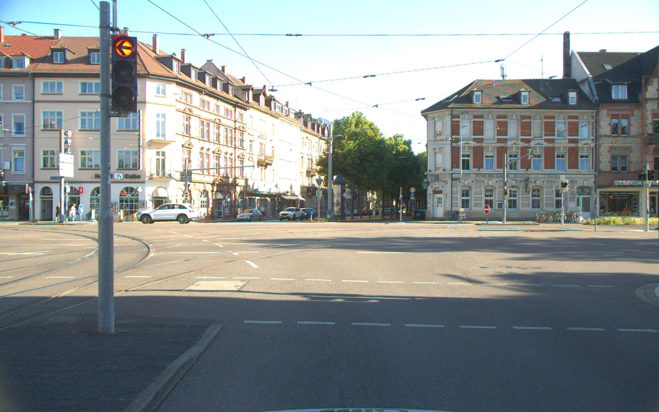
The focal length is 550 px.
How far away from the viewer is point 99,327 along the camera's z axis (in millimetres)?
6421

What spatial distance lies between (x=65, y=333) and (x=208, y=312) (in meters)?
1.81

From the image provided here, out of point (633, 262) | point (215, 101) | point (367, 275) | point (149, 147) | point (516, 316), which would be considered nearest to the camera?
point (516, 316)

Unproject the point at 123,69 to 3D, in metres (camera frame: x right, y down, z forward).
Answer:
(-2.32, -1.39, 6.08)

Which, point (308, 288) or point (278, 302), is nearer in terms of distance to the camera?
point (278, 302)

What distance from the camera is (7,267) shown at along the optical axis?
12420 mm

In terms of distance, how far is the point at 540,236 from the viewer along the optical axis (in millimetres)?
24686

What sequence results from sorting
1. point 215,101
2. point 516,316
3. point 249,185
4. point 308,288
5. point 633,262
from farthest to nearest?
point 249,185 > point 215,101 > point 633,262 > point 308,288 > point 516,316

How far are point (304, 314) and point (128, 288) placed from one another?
11.5 feet

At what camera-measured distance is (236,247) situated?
18003 millimetres

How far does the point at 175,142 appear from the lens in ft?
192

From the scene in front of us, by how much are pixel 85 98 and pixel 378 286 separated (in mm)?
55230

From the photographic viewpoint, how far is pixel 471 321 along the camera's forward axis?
24.0 feet

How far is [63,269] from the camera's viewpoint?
11871 millimetres

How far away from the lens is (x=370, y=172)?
6875 cm

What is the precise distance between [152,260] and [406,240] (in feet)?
34.8

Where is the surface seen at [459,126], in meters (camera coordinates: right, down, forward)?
(12.97, -7.63, 57.89)

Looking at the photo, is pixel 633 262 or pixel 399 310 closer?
pixel 399 310

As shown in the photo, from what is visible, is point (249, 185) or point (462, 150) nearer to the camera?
point (462, 150)

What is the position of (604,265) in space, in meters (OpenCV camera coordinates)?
(6.86, 1.52, 14.10)

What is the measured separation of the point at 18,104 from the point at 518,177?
52.2m

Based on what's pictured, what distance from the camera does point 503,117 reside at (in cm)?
5800

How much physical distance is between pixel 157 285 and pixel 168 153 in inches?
2014
